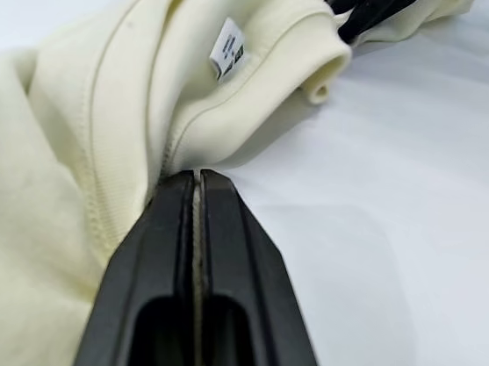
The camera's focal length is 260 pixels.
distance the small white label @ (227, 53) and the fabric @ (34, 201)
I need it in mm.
80 mm
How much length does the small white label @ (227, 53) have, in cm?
2 cm
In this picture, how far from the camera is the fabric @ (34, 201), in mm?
76 mm
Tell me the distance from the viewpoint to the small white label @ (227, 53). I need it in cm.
10 cm
